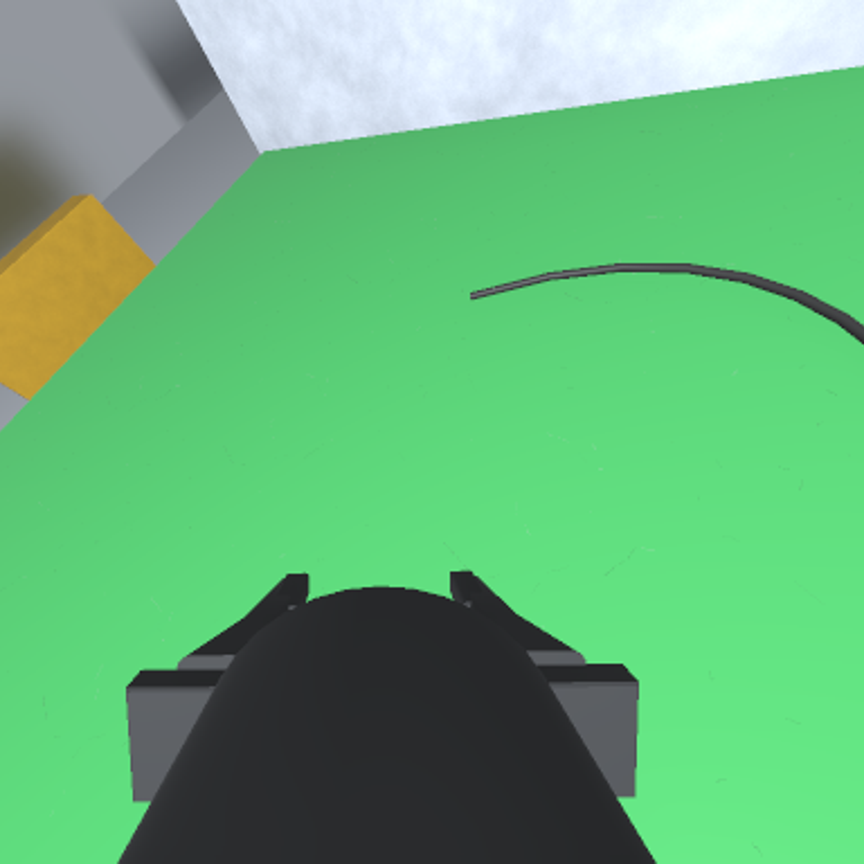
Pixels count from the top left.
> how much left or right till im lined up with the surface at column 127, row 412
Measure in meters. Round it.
Left: 0.25 meters.
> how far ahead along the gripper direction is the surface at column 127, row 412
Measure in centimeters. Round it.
30 centimeters.
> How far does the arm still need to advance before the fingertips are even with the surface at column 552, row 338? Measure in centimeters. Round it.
17 centimeters.
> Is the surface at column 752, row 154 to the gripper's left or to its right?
Right.
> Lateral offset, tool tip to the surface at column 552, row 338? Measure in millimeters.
Right: 121 millimeters.
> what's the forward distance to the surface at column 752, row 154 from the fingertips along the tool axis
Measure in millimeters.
207 millimeters.
